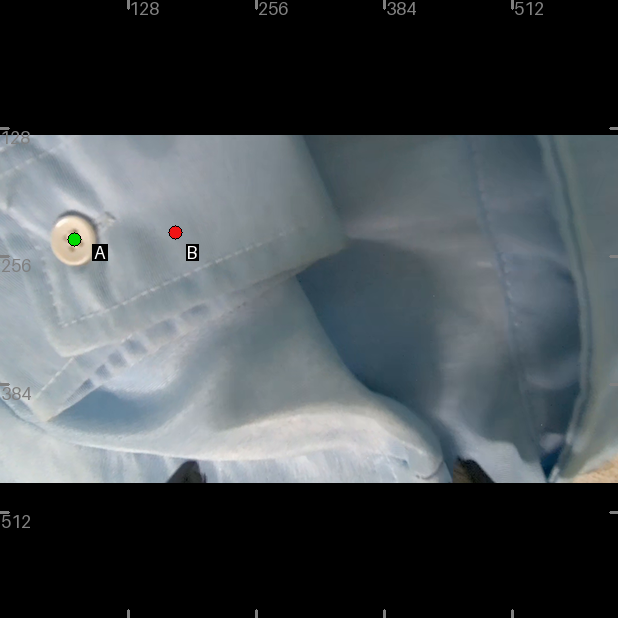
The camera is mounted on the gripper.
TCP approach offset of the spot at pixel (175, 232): 2 cm
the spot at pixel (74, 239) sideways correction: left: 6 cm
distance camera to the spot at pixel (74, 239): 9 cm
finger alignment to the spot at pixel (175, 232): left: 3 cm and up: 5 cm
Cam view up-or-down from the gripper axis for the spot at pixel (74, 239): up
